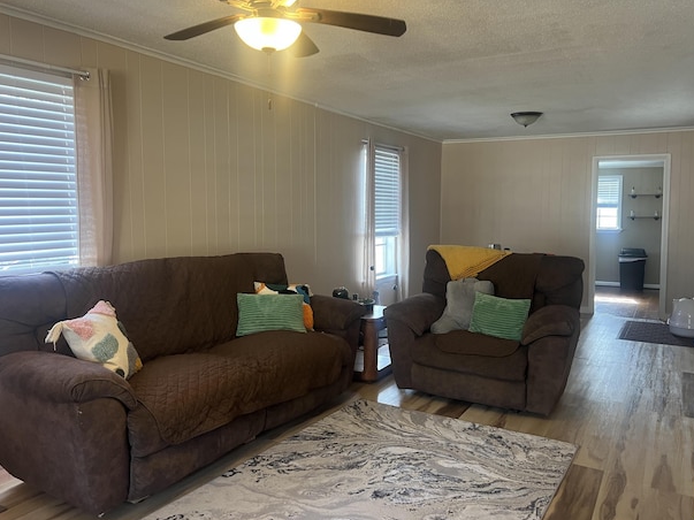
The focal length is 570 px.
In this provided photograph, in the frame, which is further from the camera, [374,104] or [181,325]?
[374,104]

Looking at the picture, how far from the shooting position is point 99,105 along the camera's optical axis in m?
3.27

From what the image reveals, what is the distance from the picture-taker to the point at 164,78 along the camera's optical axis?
3749 millimetres

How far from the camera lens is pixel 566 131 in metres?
6.96

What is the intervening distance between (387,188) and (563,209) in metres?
2.46

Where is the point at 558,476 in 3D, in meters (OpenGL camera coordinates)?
(1.06, -1.09, -2.85)

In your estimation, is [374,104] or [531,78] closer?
[531,78]

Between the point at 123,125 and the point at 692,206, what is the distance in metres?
6.14

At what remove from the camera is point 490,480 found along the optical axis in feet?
9.30

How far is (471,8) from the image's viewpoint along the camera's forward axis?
278cm

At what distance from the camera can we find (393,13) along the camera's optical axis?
9.40 feet

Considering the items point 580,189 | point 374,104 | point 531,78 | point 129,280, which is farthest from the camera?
point 580,189

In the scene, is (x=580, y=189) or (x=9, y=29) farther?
(x=580, y=189)

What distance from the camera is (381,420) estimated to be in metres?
3.59

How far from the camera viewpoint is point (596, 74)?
4.05 meters

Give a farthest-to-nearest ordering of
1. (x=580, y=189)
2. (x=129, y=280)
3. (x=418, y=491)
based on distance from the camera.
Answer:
1. (x=580, y=189)
2. (x=129, y=280)
3. (x=418, y=491)

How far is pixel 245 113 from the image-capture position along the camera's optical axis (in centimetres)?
440

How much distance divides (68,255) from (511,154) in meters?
5.87

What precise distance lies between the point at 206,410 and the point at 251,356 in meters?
0.53

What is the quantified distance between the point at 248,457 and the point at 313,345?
30.1 inches

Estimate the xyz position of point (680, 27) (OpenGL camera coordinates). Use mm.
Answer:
(1777, 1241, -3012)

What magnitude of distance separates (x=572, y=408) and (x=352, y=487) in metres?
1.85

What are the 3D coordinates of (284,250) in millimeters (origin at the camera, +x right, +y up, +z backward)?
(-533, 84, -4885)
